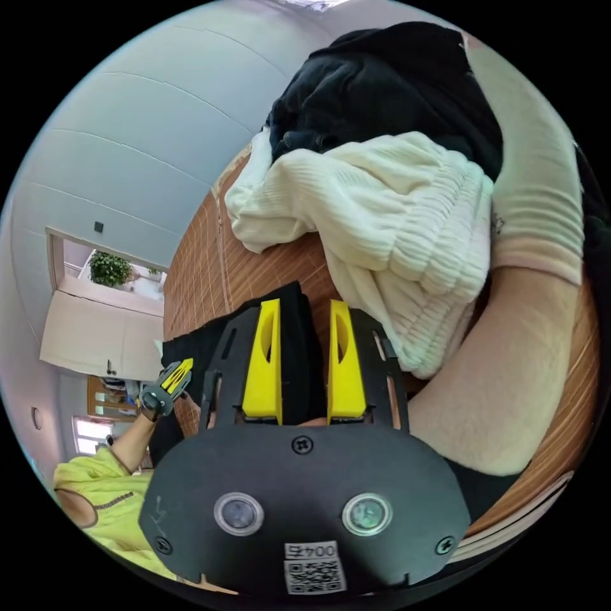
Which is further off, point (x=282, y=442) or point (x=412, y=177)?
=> point (x=412, y=177)
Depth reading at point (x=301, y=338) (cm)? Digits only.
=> 23.8
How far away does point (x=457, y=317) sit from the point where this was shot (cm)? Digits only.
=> 14.9
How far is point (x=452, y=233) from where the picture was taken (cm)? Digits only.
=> 10.0
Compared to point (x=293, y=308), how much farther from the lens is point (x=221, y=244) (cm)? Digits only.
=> 34.9
